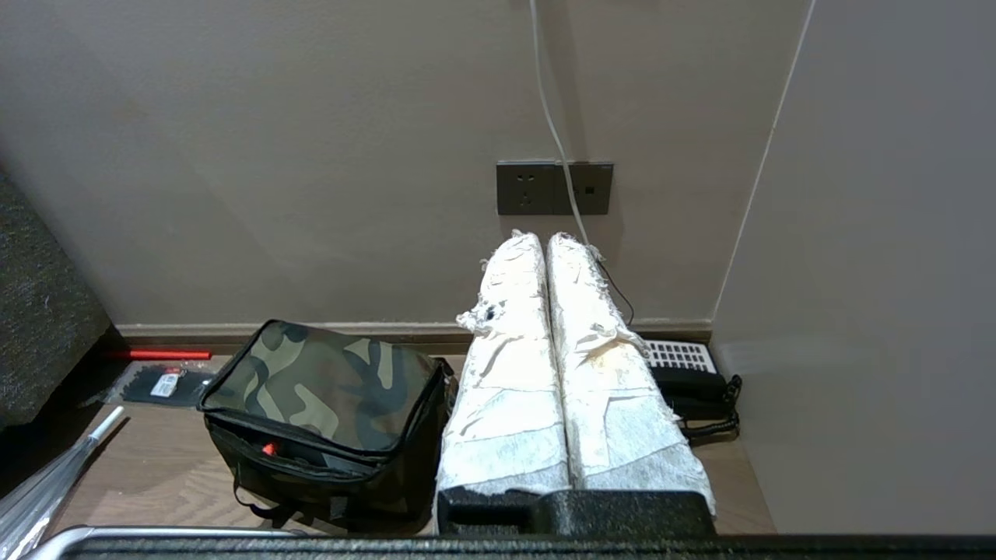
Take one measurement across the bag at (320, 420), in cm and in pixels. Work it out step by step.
Actual size ≈ 26.5 cm
Opposite edges: (301, 511), (340, 333)
Size in the image = sqrt((340 - 301)^2 + (511 - 333)^2) = 182 px
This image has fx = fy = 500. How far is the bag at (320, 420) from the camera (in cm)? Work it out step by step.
Distance = focal length * actual size / size in the image = 500 * 26.5 / 182 = 72.8 cm
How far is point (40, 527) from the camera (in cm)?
74.6
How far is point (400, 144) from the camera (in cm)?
75.1
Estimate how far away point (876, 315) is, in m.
0.519
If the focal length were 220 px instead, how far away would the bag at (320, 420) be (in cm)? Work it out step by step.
Distance = focal length * actual size / size in the image = 220 * 26.5 / 182 = 32.0 cm
